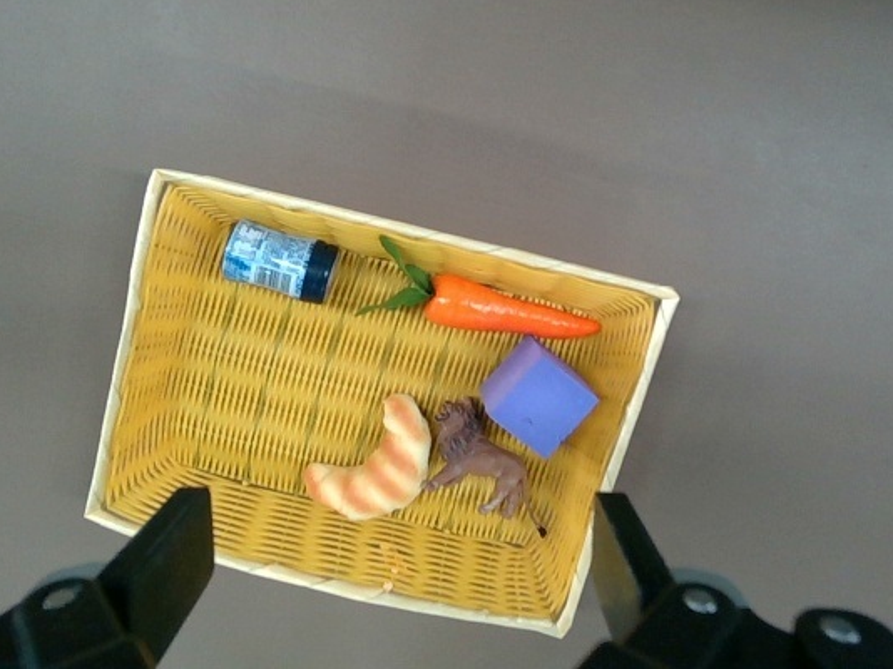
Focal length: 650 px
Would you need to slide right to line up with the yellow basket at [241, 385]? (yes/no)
No.
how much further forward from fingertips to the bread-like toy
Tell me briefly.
Still 0.340 m.
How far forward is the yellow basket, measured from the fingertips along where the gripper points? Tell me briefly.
Looks like 0.369 m.
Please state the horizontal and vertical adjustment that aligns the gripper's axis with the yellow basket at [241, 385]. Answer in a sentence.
It's 0.161 m left and 0.079 m down.
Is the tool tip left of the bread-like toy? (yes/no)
No.
